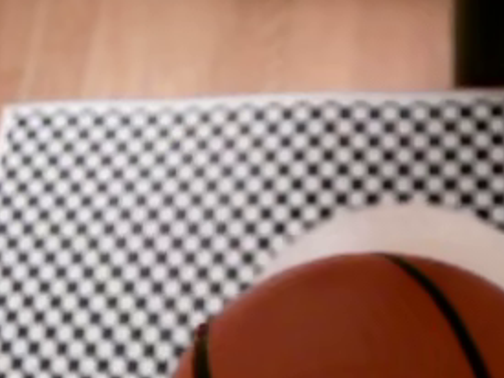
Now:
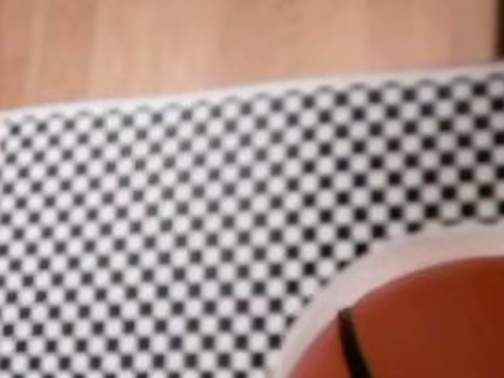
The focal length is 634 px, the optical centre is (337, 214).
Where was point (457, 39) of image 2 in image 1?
[436, 81]
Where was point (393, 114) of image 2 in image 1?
[360, 129]
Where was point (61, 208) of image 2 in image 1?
[59, 197]
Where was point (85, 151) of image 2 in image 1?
[83, 146]
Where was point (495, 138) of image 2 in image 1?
[445, 155]
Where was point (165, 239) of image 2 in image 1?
[151, 227]
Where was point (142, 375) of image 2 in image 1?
[120, 344]
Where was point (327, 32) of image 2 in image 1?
[314, 65]
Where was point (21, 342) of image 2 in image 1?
[12, 310]
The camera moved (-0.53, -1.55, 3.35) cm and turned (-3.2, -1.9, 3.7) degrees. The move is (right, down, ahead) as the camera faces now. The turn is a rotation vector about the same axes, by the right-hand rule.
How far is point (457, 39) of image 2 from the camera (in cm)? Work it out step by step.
In image 1: (436, 81)
Lens distortion: small
With the camera's turn undone = (436, 81) rotated by (3.2, 1.9, -3.7) degrees = (449, 36)
Shift in x = 449 − 457 = -8 px, too small to triangulate
Depth ≈ 89.4 cm
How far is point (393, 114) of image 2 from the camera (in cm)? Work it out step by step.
In image 1: (360, 129)
Lens distortion: small
With the camera's turn undone = (360, 129) rotated by (3.2, 1.9, -3.7) degrees = (375, 90)
Shift in y = 90 − 114 = -24 px
Pixels from centre = 90 − 214 = -124 px
Depth = (focal length × move down − pixels from centre × move ahead) ÷ shift = (634 × (-1.55) − (-124) × 3.35) ÷ (-24) = (-982.7 − (-415.4)) ÷ (-24) = -567.3 ÷ (-24) = 23.6 cm
